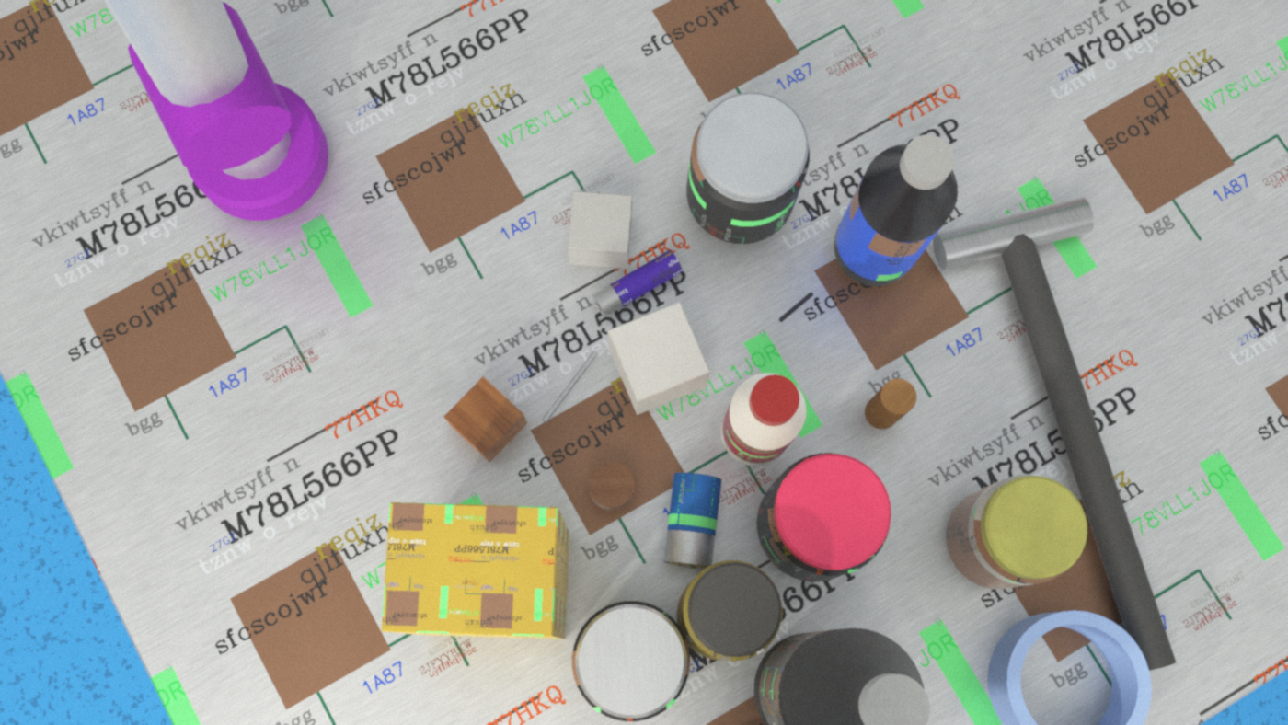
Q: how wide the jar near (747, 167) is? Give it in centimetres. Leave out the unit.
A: 8
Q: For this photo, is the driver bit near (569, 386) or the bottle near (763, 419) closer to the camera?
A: bottle
